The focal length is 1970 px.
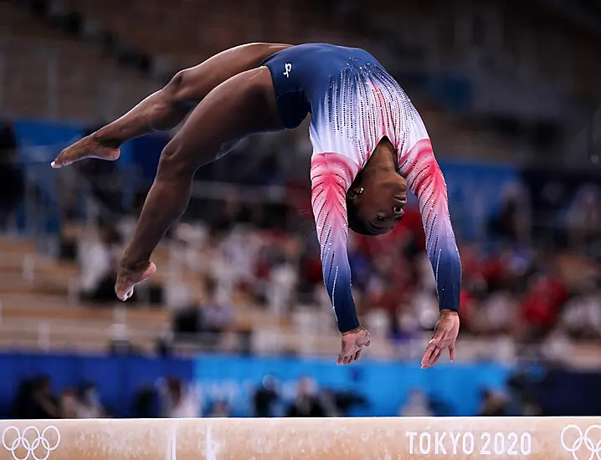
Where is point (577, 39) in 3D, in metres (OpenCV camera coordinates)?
(4.83, -3.32, 34.44)

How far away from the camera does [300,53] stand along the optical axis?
9.13m

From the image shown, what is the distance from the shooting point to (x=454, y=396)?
65.5 feet

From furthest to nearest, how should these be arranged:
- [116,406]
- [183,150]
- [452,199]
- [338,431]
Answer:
[452,199], [116,406], [183,150], [338,431]

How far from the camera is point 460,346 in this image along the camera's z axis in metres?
22.5

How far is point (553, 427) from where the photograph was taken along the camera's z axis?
811cm

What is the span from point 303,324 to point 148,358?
4.00 meters

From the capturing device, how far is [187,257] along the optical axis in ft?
73.4

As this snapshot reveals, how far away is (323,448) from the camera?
7980 mm

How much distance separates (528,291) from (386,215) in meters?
16.2

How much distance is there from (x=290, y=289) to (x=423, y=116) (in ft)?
29.2

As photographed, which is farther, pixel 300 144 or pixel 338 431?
pixel 300 144

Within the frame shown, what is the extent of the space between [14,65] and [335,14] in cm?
938

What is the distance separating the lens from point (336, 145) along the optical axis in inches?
327

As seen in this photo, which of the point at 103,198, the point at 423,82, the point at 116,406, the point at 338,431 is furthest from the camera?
the point at 423,82

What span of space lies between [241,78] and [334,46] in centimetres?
46

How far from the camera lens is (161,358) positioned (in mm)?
18281

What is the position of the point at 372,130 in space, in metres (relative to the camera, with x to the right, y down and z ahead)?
(0.31, -0.43, 8.49)

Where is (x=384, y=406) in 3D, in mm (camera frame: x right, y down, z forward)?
(829, 1744, 19437)

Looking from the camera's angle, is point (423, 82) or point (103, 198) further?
point (423, 82)

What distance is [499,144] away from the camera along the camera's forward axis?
31.5 meters

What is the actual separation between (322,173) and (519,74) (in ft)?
80.0

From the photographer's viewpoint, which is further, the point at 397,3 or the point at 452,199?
the point at 397,3
